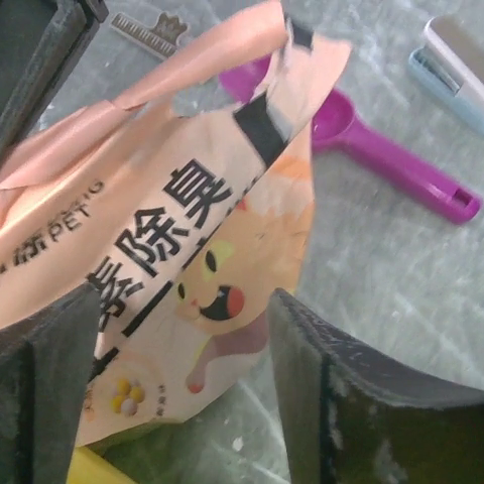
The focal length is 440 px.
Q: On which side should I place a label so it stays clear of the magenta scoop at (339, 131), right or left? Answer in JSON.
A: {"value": "left"}
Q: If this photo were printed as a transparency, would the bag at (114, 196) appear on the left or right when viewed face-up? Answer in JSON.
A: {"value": "left"}
